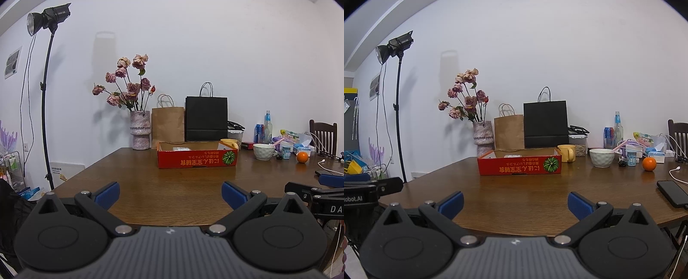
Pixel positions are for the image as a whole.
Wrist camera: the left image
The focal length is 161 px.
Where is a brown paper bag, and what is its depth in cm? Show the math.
Position in the image: (167, 126)
Edges: (151, 121), (184, 121)
Size in pixels = 184 - 151 = 33 px
Actual size ≈ 20.9 cm
Depth = focal length * actual size / size in pixels = 161 * 20.9 / 33 = 102.0 cm
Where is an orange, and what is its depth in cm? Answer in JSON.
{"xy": [301, 157], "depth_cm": 59.1}
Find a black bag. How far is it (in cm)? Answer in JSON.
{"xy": [206, 119], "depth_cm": 93.1}
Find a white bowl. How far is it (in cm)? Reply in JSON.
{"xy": [263, 152], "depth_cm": 67.5}
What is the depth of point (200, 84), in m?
1.00
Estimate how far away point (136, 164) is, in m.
0.67
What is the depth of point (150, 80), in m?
1.02
